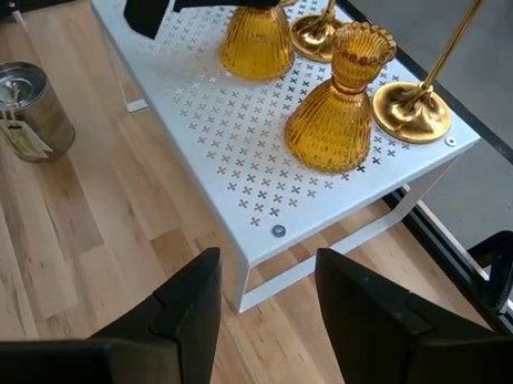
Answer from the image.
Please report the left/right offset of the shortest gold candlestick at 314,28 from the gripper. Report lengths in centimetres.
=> right: 5.8
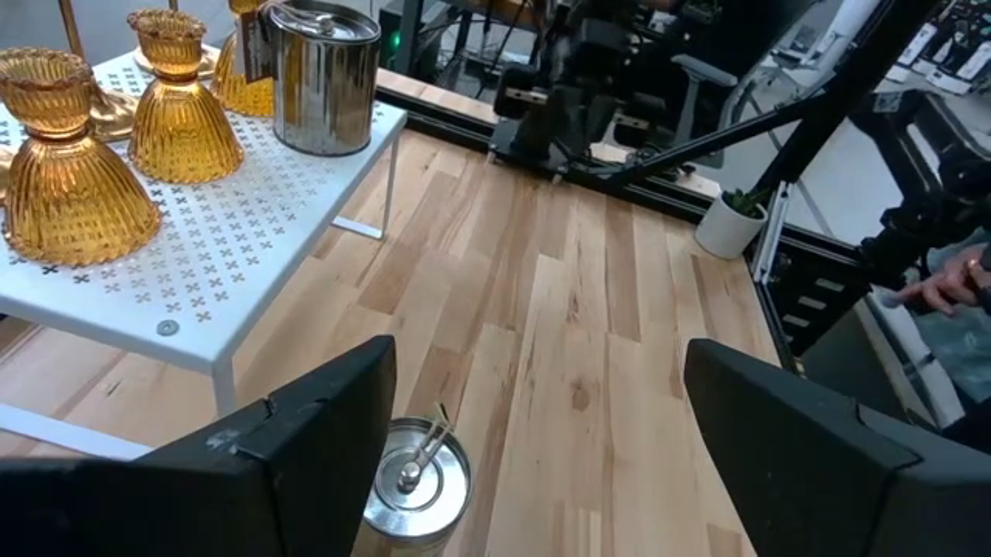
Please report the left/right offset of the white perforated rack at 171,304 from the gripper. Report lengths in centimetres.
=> left: 18.2
